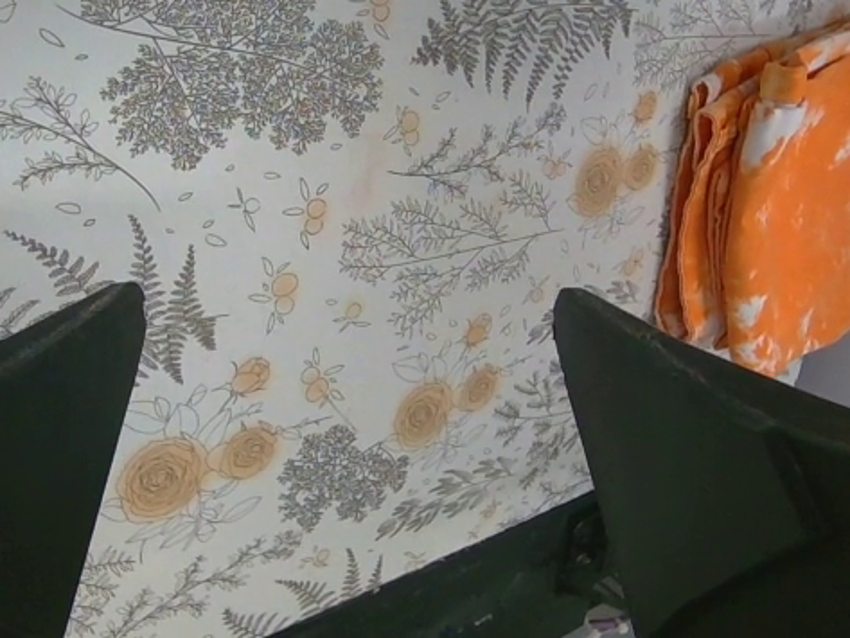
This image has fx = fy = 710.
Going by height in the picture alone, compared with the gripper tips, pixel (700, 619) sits lower.
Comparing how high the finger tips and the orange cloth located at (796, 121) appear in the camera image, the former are lower.
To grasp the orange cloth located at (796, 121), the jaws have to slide right.
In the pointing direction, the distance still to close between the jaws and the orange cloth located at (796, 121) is 23 centimetres.
